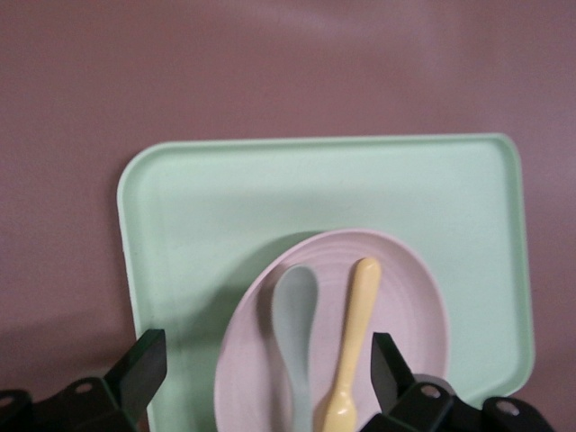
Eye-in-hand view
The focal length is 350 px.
[request] offset fingertips→the tray at (x=198, y=207), gripper frame, all three axes
Measure in millimeters. A rough figure will do.
[reply] Left by 49mm / up by 65mm / forward by 65mm
[request] What's the along-axis gap between the gripper tips and the plate at (x=333, y=342)? Measure in millimeters. A rough figure will do.
[reply] 89mm
[request] Tell me if the plate at (x=333, y=342) is further right than the fingers.
[reply] Yes
